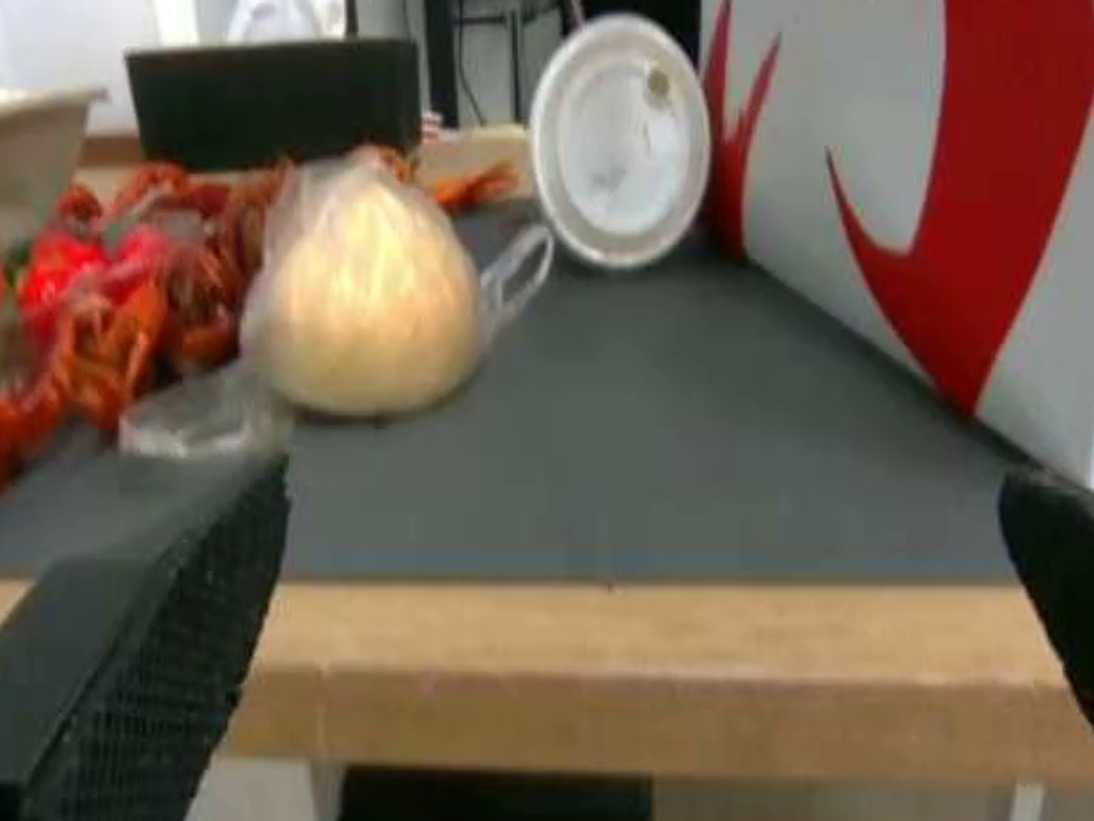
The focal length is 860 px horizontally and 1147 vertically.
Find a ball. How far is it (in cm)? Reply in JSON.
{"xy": [360, 295], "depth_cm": 29.8}
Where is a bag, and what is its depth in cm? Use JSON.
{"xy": [1064, 107], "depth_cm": 22.8}
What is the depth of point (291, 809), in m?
1.113
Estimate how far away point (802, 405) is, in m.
0.297
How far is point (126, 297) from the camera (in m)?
0.363
